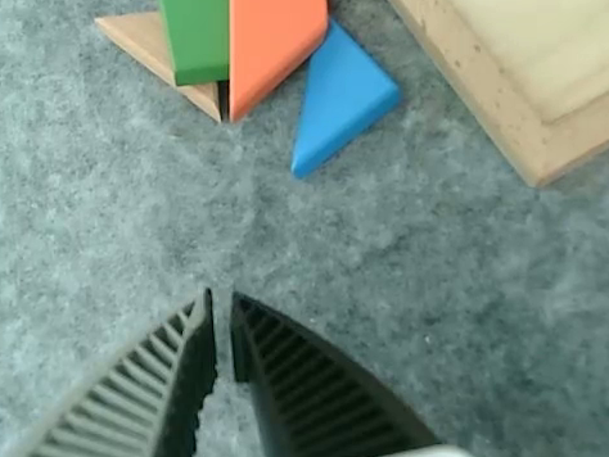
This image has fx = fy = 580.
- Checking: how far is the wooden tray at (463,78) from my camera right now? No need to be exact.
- 14 centimetres
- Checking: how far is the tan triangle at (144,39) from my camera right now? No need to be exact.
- 15 centimetres
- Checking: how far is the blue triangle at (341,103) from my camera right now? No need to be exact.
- 14 centimetres
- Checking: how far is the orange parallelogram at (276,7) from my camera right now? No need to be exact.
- 14 centimetres
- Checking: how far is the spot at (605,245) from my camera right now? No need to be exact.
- 14 centimetres
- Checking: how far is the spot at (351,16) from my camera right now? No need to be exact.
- 15 centimetres
